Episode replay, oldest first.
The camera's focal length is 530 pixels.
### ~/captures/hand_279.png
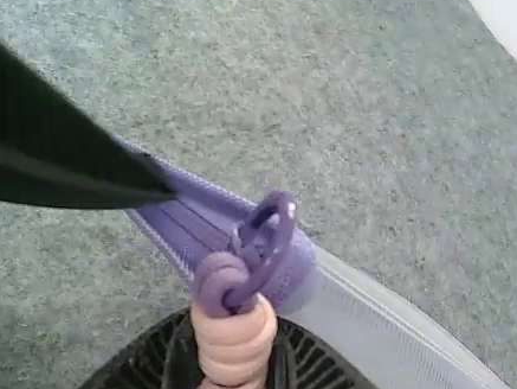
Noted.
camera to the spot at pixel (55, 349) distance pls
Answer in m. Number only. 0.259
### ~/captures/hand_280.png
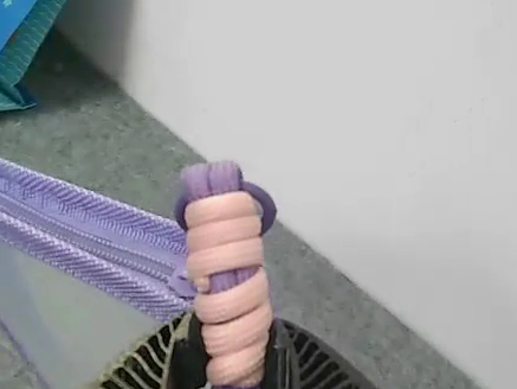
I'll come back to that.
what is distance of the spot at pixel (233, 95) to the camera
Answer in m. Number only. 0.484
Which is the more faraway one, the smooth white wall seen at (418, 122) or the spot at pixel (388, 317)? spot at pixel (388, 317)
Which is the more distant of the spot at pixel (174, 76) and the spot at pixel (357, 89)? spot at pixel (174, 76)
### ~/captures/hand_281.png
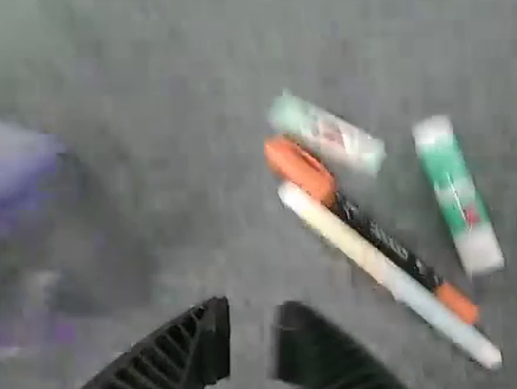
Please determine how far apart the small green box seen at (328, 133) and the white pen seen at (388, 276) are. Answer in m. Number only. 0.080
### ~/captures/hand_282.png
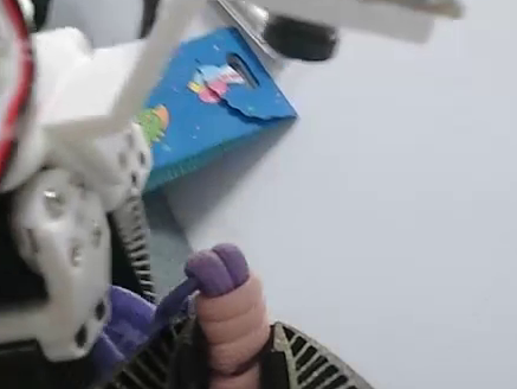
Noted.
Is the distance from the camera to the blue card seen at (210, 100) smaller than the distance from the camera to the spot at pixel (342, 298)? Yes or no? No
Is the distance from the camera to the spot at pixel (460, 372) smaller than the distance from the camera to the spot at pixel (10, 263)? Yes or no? No
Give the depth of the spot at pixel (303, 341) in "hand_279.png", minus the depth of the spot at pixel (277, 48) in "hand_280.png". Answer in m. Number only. -0.320
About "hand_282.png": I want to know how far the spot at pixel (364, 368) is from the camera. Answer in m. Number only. 0.537
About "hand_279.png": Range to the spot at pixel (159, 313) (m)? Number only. 0.282
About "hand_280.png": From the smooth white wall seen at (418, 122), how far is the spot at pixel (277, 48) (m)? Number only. 0.129
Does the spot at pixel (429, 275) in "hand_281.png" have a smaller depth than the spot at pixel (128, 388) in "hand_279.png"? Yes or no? No
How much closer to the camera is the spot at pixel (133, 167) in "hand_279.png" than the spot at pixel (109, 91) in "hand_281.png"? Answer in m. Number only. 0.174
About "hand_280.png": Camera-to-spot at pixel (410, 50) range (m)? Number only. 0.365
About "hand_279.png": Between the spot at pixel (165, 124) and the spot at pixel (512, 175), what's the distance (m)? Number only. 0.276
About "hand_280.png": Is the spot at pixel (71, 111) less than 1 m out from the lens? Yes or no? Yes
